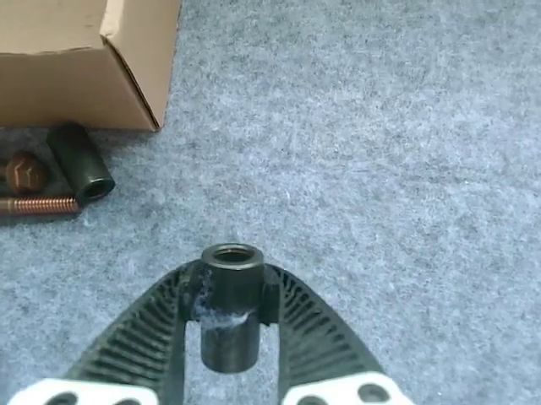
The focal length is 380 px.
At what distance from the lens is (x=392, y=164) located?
0.620 ft

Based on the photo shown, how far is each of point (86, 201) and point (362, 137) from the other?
0.451 ft

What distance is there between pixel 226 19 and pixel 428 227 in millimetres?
158

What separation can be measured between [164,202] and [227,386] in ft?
0.29

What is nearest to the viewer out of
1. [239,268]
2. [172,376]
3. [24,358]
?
[172,376]

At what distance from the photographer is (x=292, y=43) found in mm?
211

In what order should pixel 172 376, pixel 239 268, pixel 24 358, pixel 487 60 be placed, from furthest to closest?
pixel 487 60
pixel 24 358
pixel 239 268
pixel 172 376

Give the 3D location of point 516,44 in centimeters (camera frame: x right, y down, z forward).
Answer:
(13.0, -8.5, 20.6)

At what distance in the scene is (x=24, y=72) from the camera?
0.14 m

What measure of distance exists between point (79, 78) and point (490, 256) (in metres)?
0.19

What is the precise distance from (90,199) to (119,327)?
0.357 feet

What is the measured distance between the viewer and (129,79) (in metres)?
0.15

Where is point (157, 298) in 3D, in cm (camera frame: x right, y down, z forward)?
(-3.2, 2.6, 10.3)

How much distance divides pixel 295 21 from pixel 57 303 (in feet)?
0.62

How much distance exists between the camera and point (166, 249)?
0.588ft

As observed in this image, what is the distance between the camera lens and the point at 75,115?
17.3cm

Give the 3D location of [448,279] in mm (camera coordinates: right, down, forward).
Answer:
(77, 35, 171)

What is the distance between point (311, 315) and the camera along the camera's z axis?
0.10 m

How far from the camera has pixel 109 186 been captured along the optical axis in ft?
0.59

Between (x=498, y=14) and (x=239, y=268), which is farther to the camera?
(x=498, y=14)

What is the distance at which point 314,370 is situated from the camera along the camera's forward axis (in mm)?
82

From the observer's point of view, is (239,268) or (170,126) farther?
(170,126)
